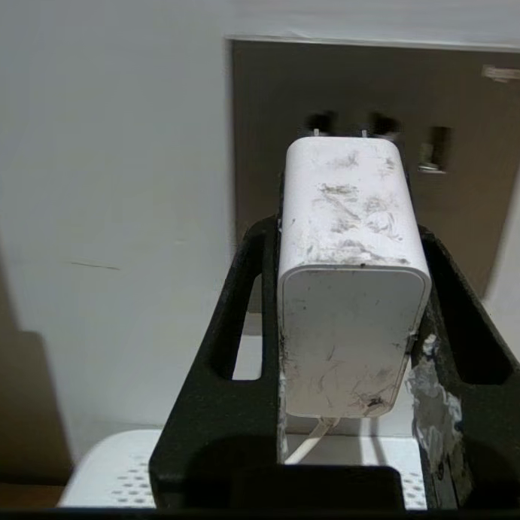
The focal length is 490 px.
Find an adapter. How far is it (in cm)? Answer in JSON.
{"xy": [347, 278], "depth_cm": 9.2}
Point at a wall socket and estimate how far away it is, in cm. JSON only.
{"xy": [478, 167], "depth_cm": 15.0}
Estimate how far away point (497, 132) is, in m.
0.14
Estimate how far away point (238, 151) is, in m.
0.15
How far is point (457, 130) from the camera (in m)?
0.14
